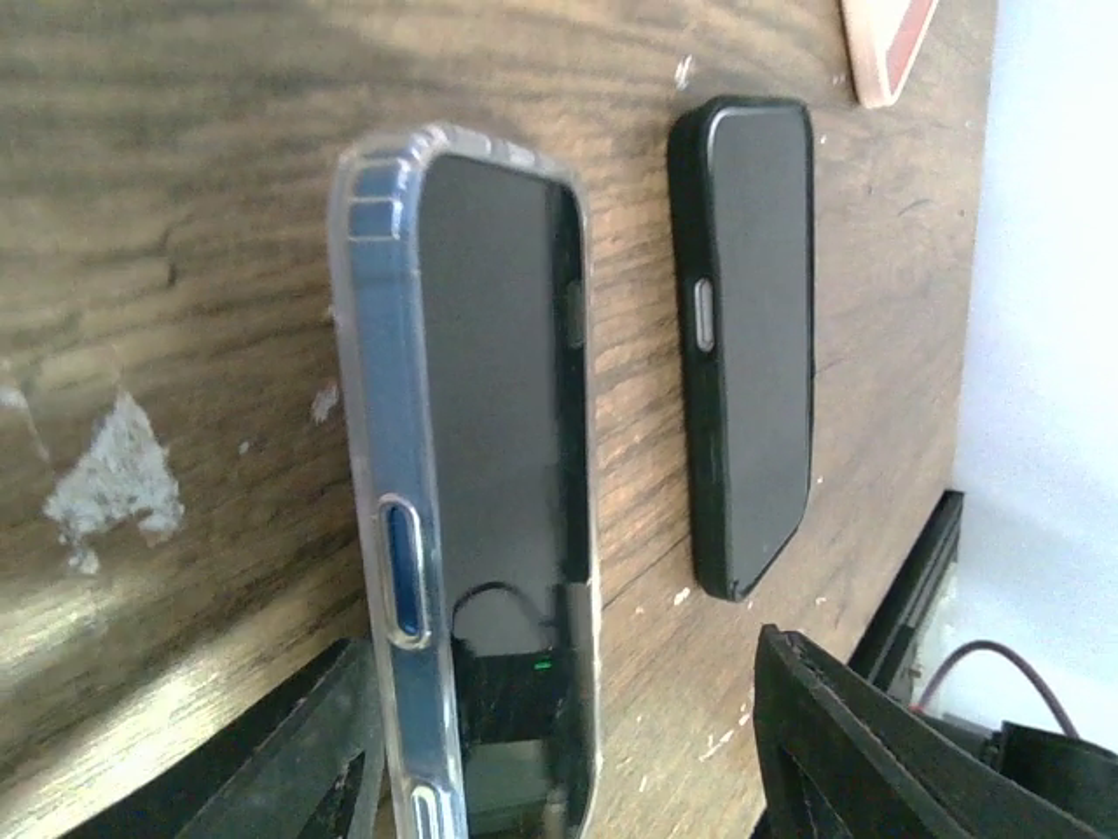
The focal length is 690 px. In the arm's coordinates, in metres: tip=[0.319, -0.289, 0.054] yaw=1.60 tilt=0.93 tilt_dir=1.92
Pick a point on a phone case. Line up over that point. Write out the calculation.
Phone case: pixel (378, 182)
Spot straight below the gripper: (375, 594)
Gap right in the picture ~ -0.013 m
Gap up in the picture ~ 0.066 m
Picture right, in the arm's axes = (cos(yaw), sin(yaw)) = (cos(1.60), sin(1.60)) = (-0.029, 1.000)
Picture up, in the arm's axes = (-sin(yaw), cos(yaw)) = (-1.000, -0.029)
Move = gap right * picture right + gap up * picture up = -0.013 * (-0.029, 1.000) + 0.066 * (-1.000, -0.029) = (-0.066, -0.015) m
Target = tip + move = (0.319, -0.289) + (-0.066, -0.015) = (0.253, -0.304) m
Distance to move = sqrt((-0.066)**2 + (-0.015)**2) = 0.068 m
Lined up already (within 0.02 m)? 0.068 >= 0.02, so no
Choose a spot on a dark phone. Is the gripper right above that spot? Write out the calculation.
Dark phone: pixel (498, 226)
Spot straight below the gripper: (375, 594)
Gap right in the picture ~ 0.015 m
Gap up in the picture ~ 0.064 m
Picture right, in the arm's axes = (cos(yaw), sin(yaw)) = (cos(1.60), sin(1.60)) = (-0.029, 1.000)
Picture up, in the arm's axes = (-sin(yaw), cos(yaw)) = (-1.000, -0.029)
Move = gap right * picture right + gap up * picture up = 0.015 * (-0.029, 1.000) + 0.064 * (-1.000, -0.029) = (-0.064, 0.013) m
Target = tip + move = (0.319, -0.289) + (-0.064, 0.013) = (0.255, -0.276) m
Distance to move = sqrt((-0.064)**2 + 0.013**2) = 0.065 m
Lined up (within 0.02 m)? 0.065 >= 0.02, so no
